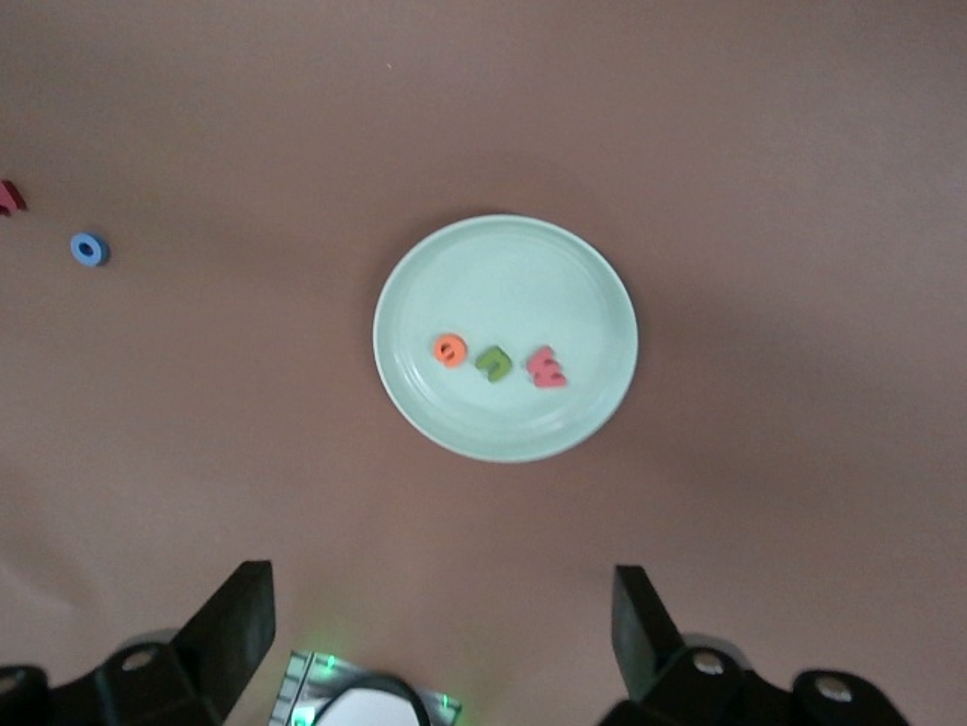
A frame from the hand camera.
forward gap from the gripper tips along the gripper's axis to the blue plate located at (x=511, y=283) ... 290 millimeters
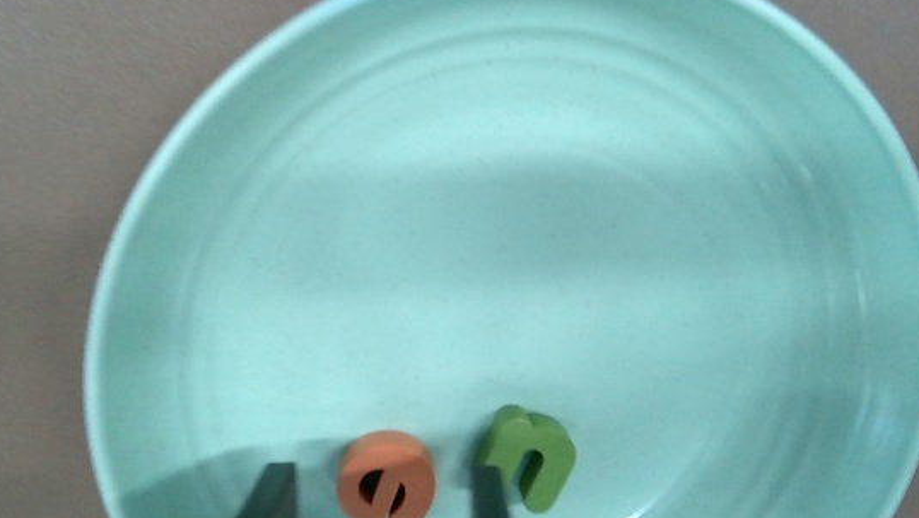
forward gap from the gripper tips along the gripper's axis to the blue plate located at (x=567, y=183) ... 6 millimeters
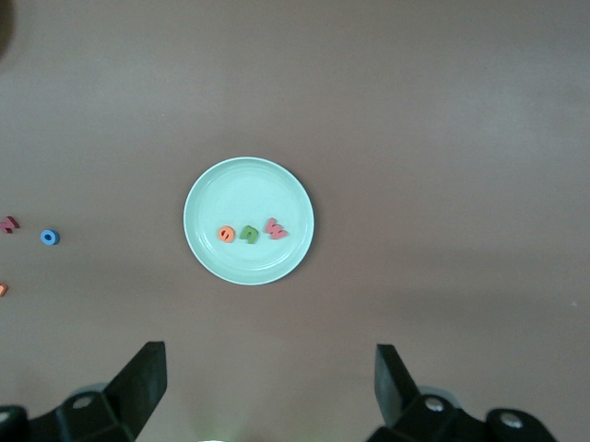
forward gap from the gripper tips along the gripper's axis to the blue plate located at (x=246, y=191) ... 400 millimeters
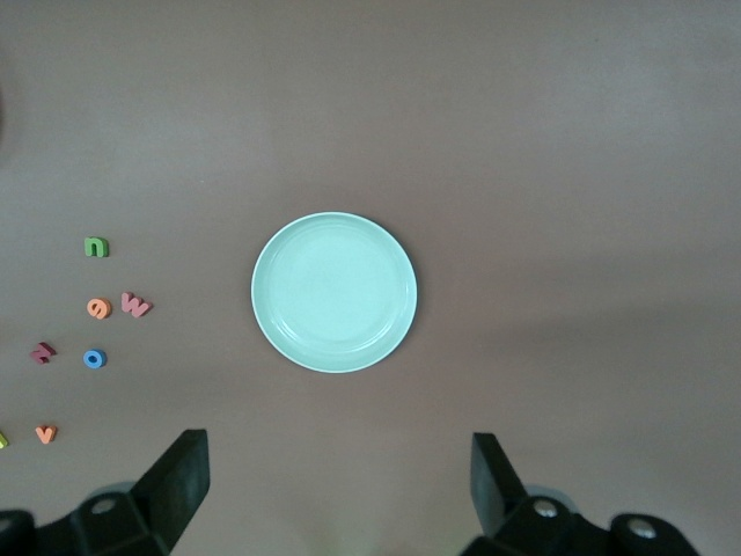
forward gap from the gripper tips along the gripper's axis to the blue plate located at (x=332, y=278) ... 396 millimeters
